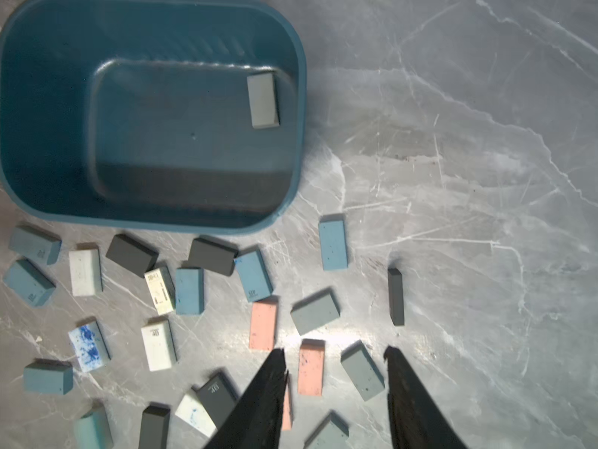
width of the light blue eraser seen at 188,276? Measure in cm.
Best guess: 2.8 cm.

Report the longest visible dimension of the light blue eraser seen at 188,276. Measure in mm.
Estimated 44 mm.

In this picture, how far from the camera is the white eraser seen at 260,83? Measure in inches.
9.4 in from the camera.

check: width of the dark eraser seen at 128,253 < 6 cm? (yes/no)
yes

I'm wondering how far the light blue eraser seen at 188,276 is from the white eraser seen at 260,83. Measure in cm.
~19.1 cm

